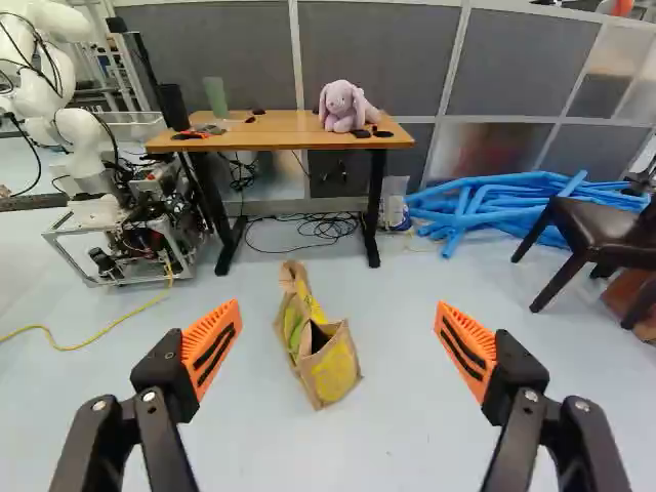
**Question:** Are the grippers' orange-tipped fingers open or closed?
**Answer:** Open

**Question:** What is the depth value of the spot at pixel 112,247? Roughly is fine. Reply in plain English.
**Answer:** I'd estimate 51 inches.

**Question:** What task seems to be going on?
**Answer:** The open gripper seems to be approaching a brown and yellow bag on the floor, perhaps to pick it up.

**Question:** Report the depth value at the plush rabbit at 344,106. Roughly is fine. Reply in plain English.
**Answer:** The depth is 40 inches.

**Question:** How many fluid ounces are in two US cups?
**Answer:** Two US cups hold 16 US fluid ounces.

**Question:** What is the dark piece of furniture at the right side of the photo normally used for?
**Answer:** Sitting on

